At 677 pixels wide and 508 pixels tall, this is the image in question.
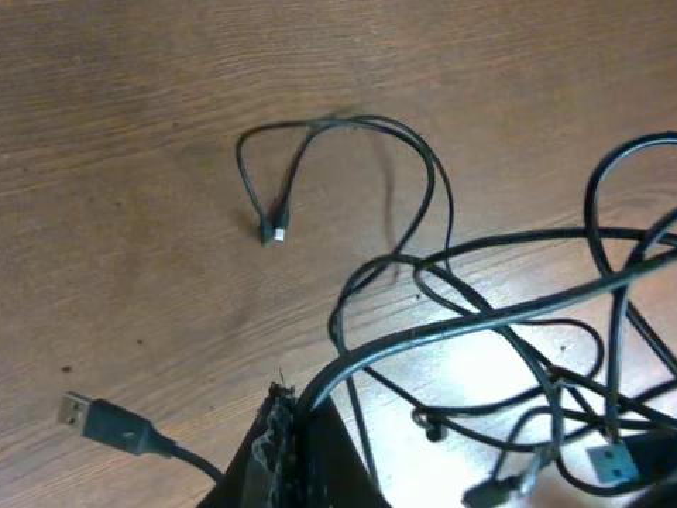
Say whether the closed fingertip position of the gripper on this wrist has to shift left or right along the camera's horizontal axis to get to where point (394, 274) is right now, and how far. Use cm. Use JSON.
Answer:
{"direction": "right", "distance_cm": 5.2}

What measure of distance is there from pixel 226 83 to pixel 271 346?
0.621ft

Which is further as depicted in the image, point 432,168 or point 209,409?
point 432,168

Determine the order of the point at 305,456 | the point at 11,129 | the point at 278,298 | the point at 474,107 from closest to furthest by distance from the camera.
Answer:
the point at 305,456 → the point at 11,129 → the point at 278,298 → the point at 474,107

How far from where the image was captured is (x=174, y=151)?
0.983ft

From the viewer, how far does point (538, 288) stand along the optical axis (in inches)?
17.54

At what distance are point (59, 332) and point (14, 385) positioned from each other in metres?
0.04

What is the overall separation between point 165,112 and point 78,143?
5.8 centimetres

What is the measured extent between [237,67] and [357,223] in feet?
0.47

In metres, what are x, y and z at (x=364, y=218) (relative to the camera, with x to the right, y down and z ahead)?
(0.020, -0.028, 0.364)

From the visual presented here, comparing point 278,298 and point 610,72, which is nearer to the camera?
point 278,298

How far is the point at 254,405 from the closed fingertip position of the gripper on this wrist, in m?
0.25

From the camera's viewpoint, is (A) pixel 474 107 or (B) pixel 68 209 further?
(A) pixel 474 107

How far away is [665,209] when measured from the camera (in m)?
0.52

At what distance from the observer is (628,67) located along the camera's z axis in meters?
0.49

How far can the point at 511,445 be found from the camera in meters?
0.44

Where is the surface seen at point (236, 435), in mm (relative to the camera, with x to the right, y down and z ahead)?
(-74, 130, 324)

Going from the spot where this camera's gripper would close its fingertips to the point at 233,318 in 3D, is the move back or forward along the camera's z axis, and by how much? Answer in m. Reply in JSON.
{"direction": "forward", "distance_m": 0.226}

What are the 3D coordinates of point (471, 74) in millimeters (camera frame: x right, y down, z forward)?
(115, -156, 405)

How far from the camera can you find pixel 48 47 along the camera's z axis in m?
0.27

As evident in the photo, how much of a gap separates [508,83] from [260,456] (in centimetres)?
43.4

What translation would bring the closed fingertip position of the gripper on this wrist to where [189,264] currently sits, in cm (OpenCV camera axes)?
(-9.4, -2.7, 21.2)

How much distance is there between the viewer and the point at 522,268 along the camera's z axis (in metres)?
0.44

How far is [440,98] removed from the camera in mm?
392

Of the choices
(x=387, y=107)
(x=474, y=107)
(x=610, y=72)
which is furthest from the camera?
(x=610, y=72)

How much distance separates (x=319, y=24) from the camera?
0.34 metres

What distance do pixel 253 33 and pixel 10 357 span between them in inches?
10.46
